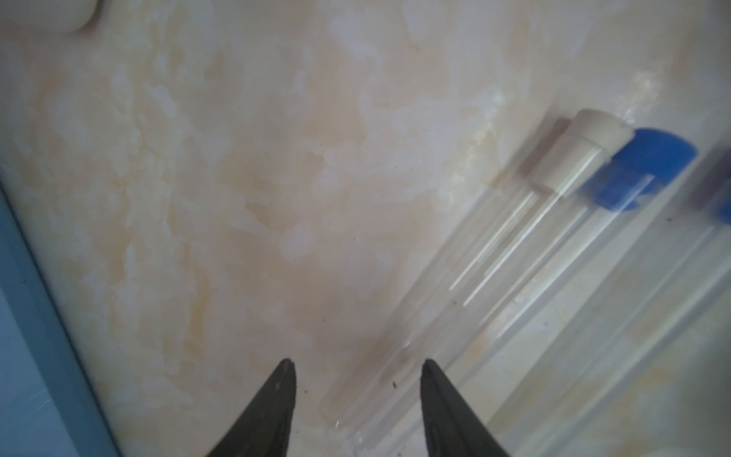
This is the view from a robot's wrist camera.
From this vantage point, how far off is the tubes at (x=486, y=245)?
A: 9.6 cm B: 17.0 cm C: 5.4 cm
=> A
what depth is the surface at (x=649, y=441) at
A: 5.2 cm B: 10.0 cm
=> B
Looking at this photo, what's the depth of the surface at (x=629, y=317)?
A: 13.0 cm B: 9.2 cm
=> B
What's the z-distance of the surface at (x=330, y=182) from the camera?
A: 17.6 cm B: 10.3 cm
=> B
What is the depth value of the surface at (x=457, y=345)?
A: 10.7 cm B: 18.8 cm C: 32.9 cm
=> A
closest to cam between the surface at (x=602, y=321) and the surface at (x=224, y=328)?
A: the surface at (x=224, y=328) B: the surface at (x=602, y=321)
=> B
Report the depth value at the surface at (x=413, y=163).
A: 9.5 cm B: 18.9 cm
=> A
